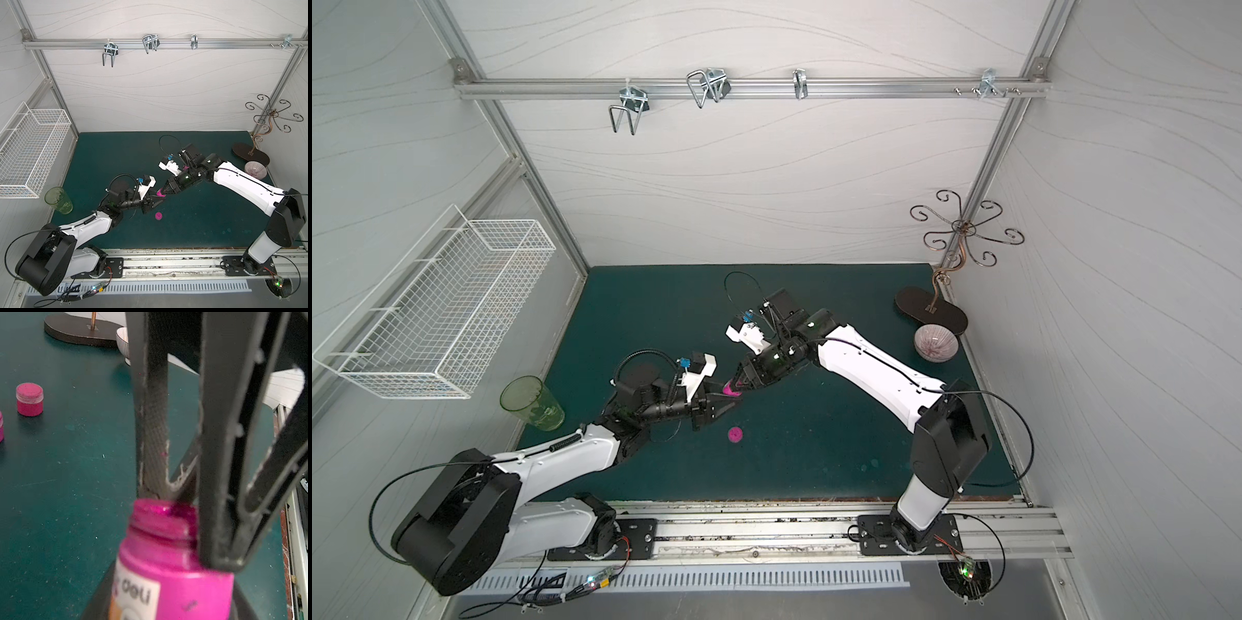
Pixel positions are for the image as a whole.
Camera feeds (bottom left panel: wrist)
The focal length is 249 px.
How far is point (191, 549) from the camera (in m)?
0.064
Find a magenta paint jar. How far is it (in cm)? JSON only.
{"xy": [177, 601], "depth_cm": 6.0}
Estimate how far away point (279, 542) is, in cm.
33.4
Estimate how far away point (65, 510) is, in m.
0.270
